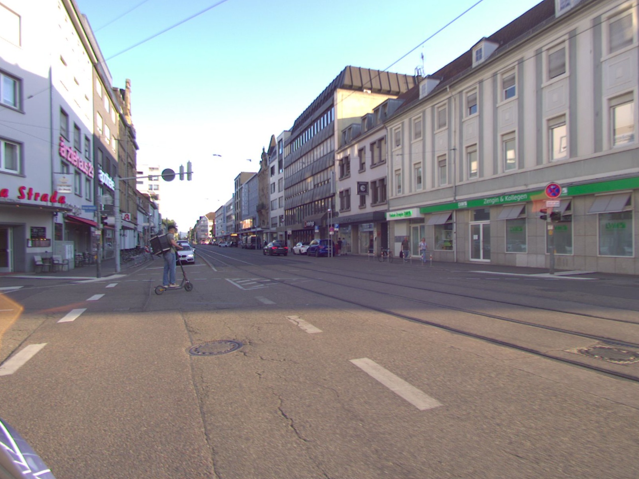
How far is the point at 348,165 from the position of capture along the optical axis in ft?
139

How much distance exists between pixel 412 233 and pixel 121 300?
24610mm

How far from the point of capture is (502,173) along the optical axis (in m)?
21.5

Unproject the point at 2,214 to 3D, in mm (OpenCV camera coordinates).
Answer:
(-14750, -1117, 18849)

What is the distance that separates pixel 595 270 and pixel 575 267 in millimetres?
905

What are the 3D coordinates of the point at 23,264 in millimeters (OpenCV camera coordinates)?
(-14646, 1203, 20068)

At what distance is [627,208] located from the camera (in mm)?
15244

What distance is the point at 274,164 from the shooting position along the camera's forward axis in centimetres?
7326

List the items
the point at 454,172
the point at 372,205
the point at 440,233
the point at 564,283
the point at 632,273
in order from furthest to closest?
1. the point at 372,205
2. the point at 440,233
3. the point at 454,172
4. the point at 632,273
5. the point at 564,283

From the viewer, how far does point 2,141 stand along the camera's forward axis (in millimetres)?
19183

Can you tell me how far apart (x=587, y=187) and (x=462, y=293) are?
34.6ft

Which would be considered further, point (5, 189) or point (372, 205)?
point (372, 205)

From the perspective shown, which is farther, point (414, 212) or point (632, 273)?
point (414, 212)

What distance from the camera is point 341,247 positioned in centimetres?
4073

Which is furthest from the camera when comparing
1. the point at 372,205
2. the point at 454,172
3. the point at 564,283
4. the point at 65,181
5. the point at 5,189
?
the point at 372,205

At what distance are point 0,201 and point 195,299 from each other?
13204 millimetres

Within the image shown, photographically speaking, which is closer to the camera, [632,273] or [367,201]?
[632,273]

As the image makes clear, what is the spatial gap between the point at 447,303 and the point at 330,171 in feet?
128

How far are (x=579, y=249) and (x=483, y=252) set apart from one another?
6313 mm

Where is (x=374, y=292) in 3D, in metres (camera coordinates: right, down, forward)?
(1.40, 1.32, 10.18)

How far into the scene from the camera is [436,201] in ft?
89.0

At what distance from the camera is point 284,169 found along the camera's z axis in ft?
217

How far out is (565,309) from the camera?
23.9ft
